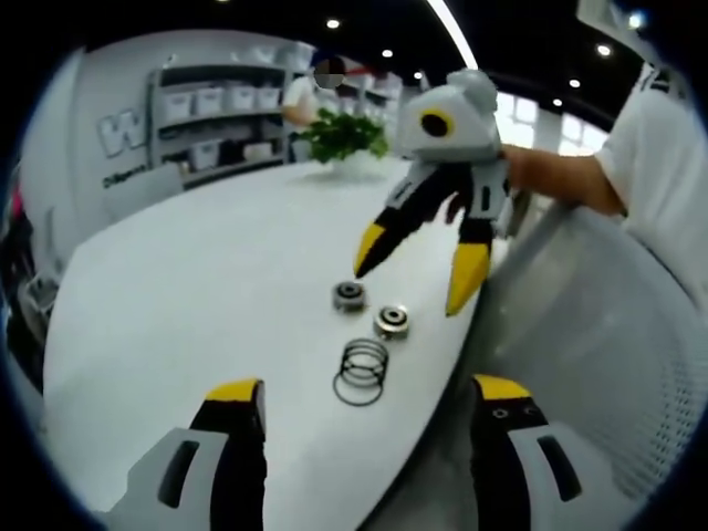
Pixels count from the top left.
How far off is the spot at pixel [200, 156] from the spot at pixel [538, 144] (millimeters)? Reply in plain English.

The real-world distance between the spot at pixel [538, 144] and the spot at pixel [200, 156] is approximately 5512 mm.

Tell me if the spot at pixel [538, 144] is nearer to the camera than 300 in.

Yes.

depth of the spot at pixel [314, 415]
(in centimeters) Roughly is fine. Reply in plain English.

Measured from the camera, the spot at pixel [314, 415] is 17 cm away.

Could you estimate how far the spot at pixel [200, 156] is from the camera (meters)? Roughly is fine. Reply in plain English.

The spot at pixel [200, 156] lies at roughly 1.66 m from the camera.

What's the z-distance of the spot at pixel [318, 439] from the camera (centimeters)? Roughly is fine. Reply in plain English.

The distance from the camera to the spot at pixel [318, 439] is 15 cm.

